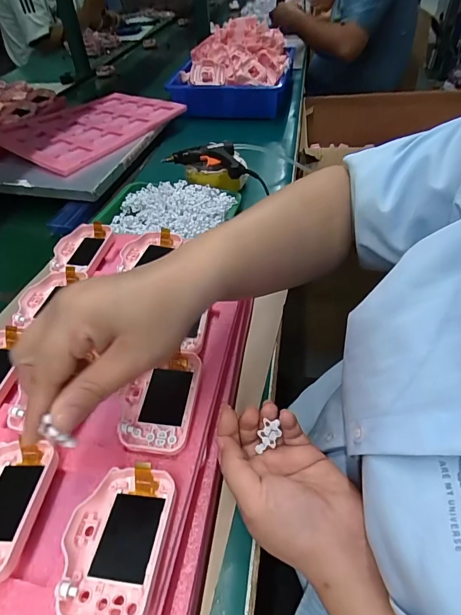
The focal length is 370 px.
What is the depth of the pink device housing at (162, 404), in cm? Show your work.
Endpoints: (182, 353), (166, 455)
True size ~ 8.3 cm
Apparent size = sqrt((182 - 166)**2 + (455 - 353)**2) = 103 px
Depth = focal length * true size / apparent size = 370 * 8.3 / 103 = 29.8 cm
